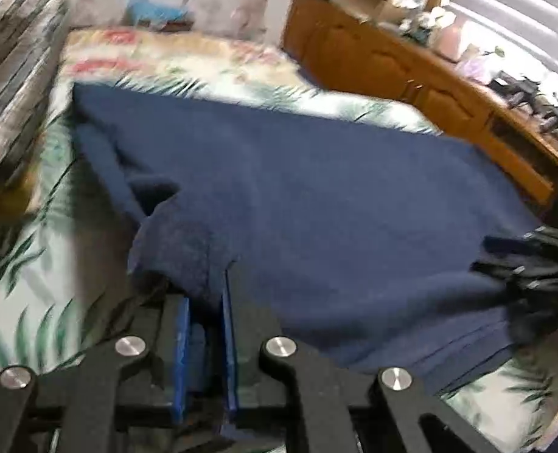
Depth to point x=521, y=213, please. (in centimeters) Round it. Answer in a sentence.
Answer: I'd estimate 42 centimetres.
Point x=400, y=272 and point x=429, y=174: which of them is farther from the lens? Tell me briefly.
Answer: Looks like point x=429, y=174.
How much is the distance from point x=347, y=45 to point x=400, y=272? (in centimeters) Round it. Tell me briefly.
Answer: About 185 centimetres, straight-line.
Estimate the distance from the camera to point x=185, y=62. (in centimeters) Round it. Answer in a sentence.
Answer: The camera is 115 centimetres from point x=185, y=62.
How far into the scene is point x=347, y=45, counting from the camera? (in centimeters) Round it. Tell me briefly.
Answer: 182 centimetres from the camera.
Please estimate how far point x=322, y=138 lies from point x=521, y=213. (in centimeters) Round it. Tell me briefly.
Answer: Roughly 30 centimetres.
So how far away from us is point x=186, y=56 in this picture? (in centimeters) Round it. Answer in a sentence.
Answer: It's 119 centimetres away.
